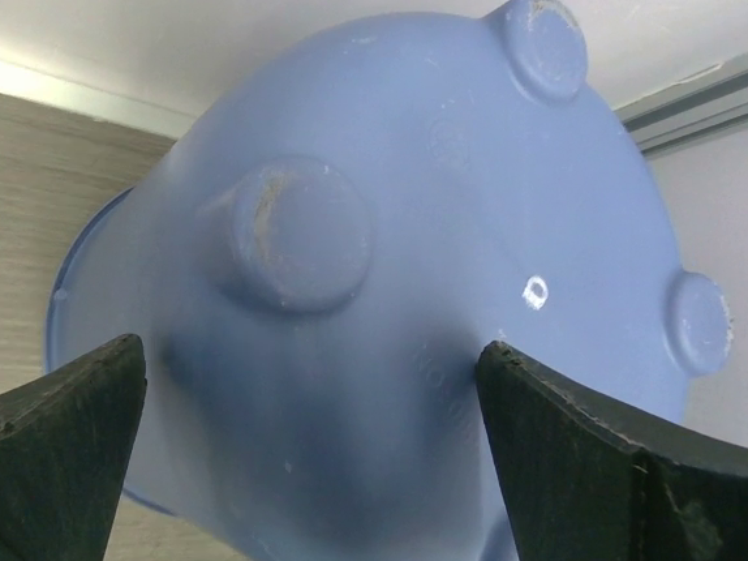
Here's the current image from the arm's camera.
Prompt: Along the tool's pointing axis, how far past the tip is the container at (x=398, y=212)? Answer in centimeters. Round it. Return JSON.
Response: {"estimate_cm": 2}

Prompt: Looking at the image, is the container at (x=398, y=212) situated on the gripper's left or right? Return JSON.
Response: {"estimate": "right"}

